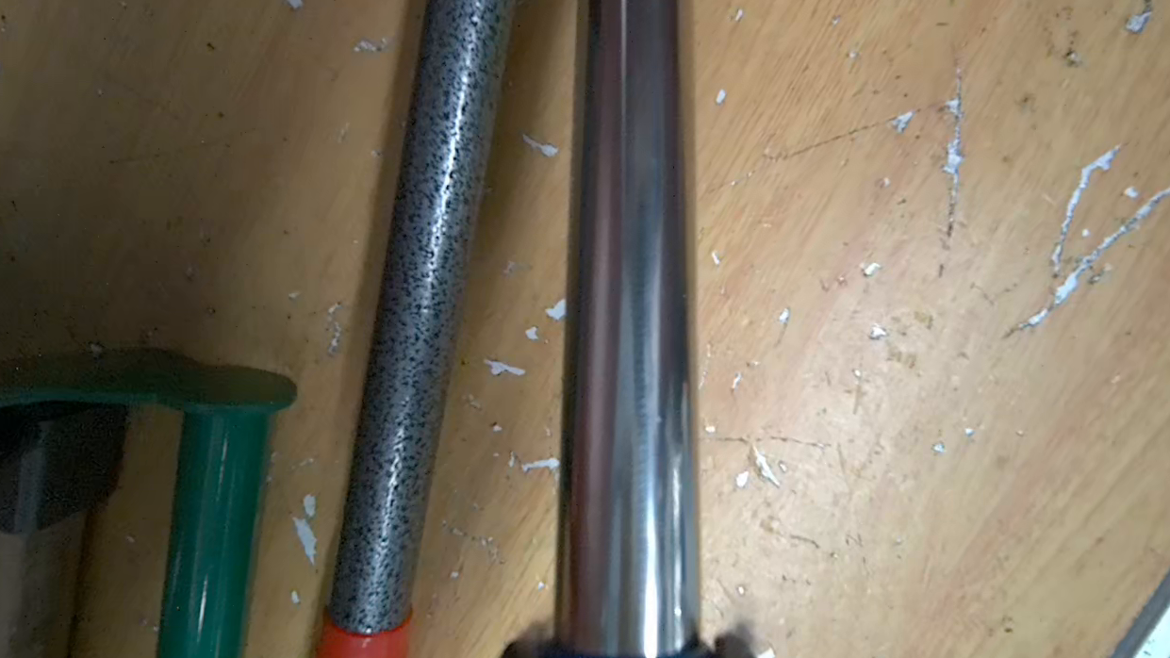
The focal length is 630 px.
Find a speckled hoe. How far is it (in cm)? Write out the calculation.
Pixel: (439, 224)
Endpoints: (379, 294), (458, 308)
Span in the image = √((458 - 379)² + (308 - 294)²) = 80 px
Real span ≈ 2.0 cm
Depth = focal length × real span / span in the image = 630 × 2.0 / 80 = 15.8 cm
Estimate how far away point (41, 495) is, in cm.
16.8
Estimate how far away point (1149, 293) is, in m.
0.19
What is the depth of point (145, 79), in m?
0.18
